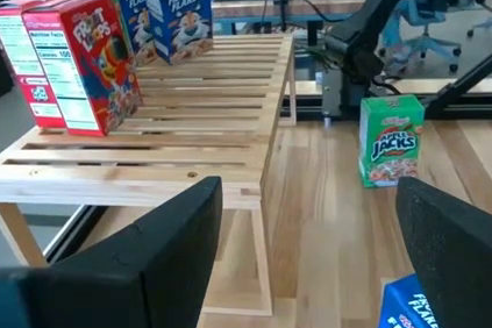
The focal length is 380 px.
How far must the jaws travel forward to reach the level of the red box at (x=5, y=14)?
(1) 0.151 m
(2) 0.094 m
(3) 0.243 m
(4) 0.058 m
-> (3)
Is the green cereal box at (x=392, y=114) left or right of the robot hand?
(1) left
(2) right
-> (2)
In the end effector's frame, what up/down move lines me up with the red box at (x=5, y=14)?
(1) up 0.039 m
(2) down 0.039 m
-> (1)
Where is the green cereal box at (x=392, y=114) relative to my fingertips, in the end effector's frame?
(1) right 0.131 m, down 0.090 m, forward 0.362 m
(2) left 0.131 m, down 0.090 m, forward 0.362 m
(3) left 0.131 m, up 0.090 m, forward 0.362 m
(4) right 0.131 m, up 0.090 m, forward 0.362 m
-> (1)
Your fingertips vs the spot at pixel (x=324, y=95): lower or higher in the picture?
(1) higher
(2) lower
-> (2)
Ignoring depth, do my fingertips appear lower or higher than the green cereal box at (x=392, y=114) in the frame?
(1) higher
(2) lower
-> (2)
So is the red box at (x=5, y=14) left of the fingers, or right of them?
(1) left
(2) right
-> (1)
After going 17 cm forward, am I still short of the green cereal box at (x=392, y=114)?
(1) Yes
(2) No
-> (1)
